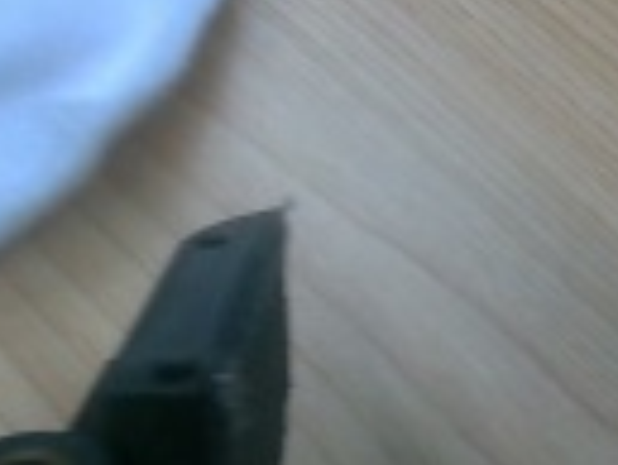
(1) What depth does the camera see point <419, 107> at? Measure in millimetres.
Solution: Relative to the camera, point <419, 107> sits at a depth of 163mm.
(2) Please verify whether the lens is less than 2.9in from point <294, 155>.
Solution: nope
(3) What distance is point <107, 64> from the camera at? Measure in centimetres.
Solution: Point <107, 64> is at a depth of 15.3cm.
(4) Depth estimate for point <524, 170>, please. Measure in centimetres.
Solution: From the viewpoint of this photo, point <524, 170> is 15.9cm away.
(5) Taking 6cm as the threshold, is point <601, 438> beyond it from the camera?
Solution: yep
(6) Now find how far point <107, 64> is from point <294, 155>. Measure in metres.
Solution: The distance of point <294, 155> from point <107, 64> is about 0.030m.
